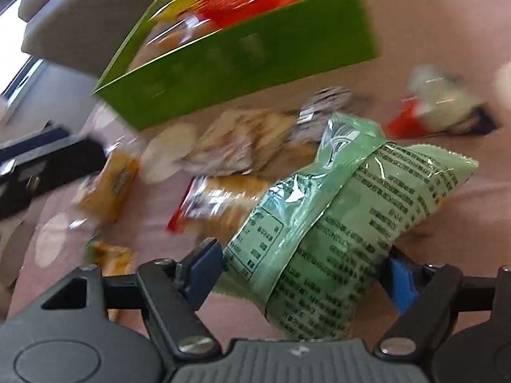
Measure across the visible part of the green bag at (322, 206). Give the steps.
Real span ≈ 4.8 cm
Edges: (287, 178), (386, 257)
Span in pixels = sqrt((386 - 287)^2 + (257 - 178)^2) = 127 px
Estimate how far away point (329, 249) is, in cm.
11.5
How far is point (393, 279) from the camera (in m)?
0.107
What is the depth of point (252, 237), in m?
0.127
